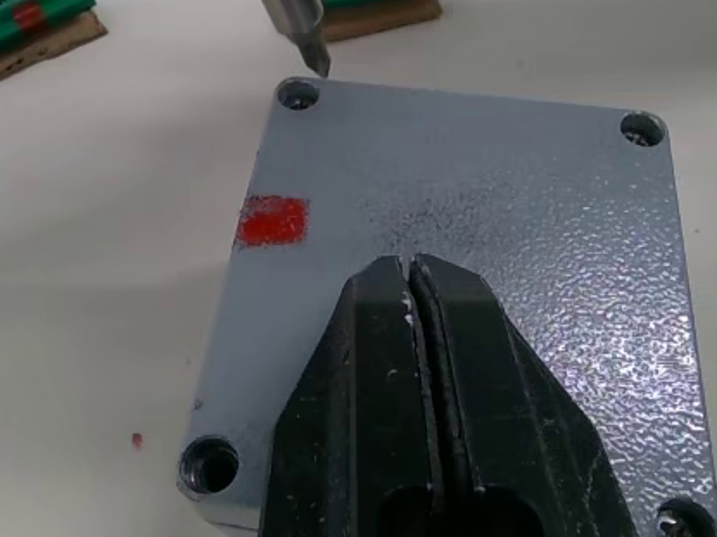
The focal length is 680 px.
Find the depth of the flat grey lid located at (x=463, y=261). 10.1 cm
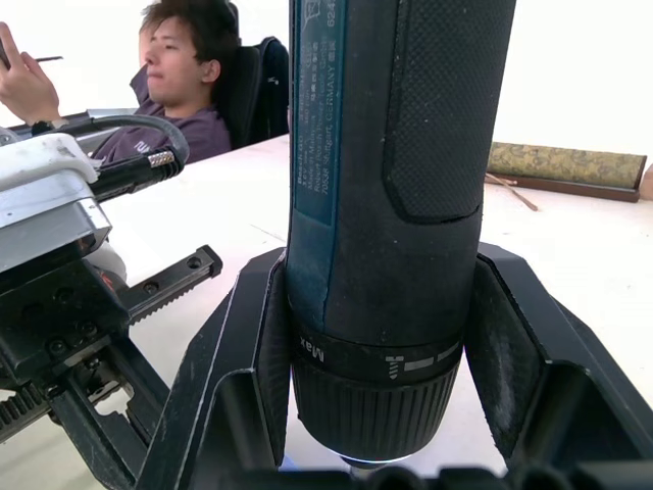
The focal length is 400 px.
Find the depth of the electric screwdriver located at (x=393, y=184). 6.3 cm
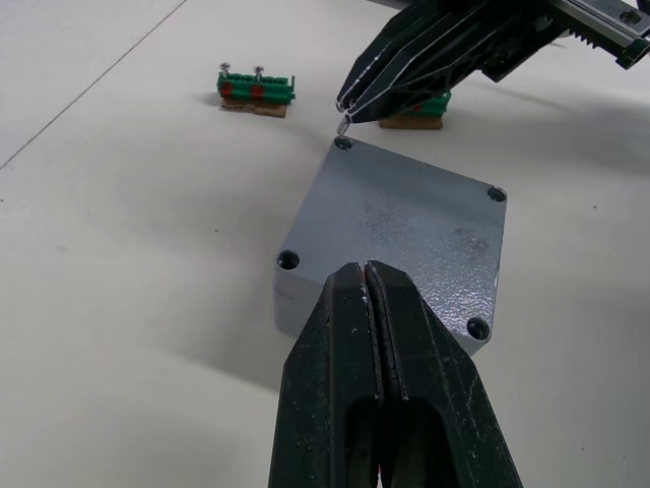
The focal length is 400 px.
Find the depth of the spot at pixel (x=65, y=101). 23.1 cm
